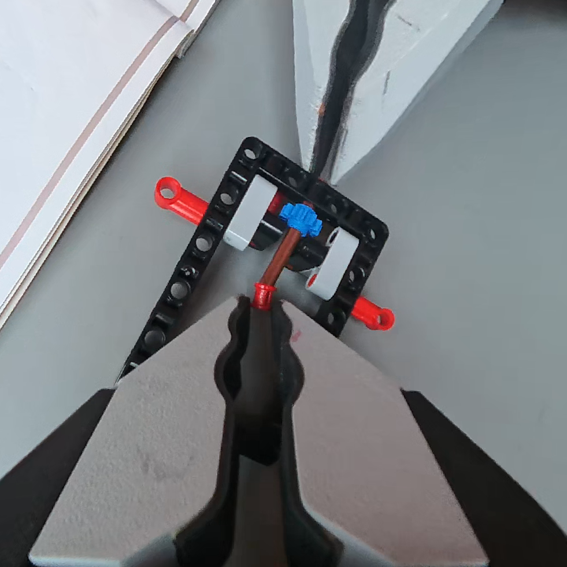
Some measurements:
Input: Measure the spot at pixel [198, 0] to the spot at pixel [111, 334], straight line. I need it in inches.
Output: about 5.0 inches
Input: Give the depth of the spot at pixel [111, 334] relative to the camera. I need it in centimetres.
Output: about 14.0 centimetres
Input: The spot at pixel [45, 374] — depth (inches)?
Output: about 5.1 inches
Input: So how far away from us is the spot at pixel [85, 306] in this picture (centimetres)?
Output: about 13.9 centimetres
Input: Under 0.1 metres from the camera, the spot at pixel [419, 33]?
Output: nope
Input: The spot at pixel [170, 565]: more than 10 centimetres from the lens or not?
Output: nope
